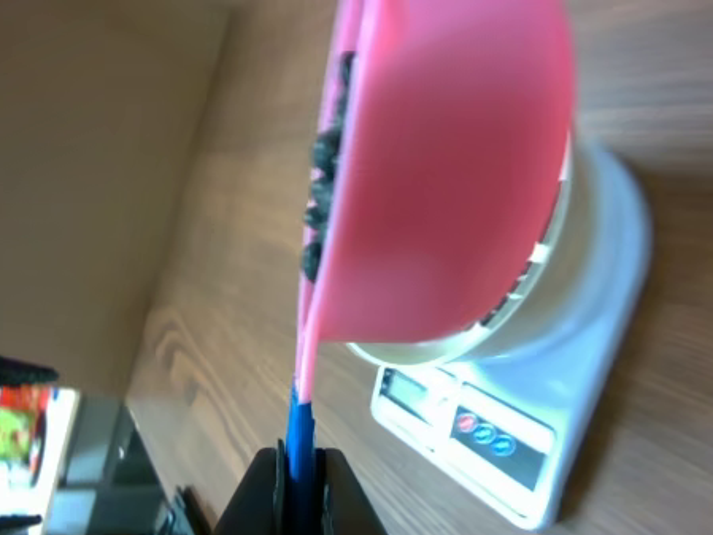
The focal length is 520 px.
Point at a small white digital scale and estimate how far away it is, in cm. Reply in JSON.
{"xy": [489, 413], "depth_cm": 30.7}
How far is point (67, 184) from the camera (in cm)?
89.0
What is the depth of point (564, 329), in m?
0.267
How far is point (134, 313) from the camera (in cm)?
100.8
